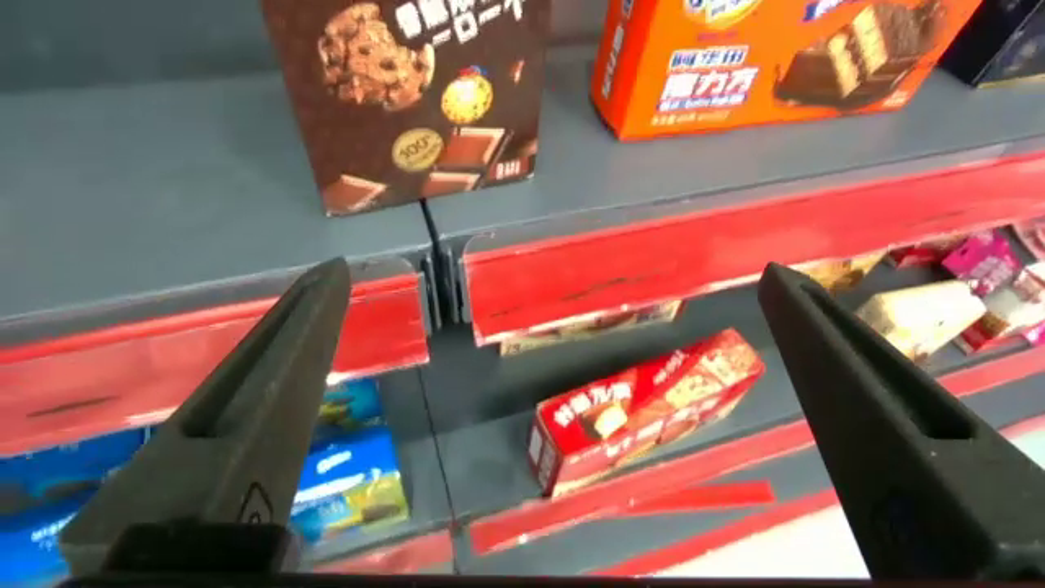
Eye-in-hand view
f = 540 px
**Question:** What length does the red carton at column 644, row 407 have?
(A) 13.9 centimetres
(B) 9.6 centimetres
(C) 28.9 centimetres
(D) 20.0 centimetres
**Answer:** D

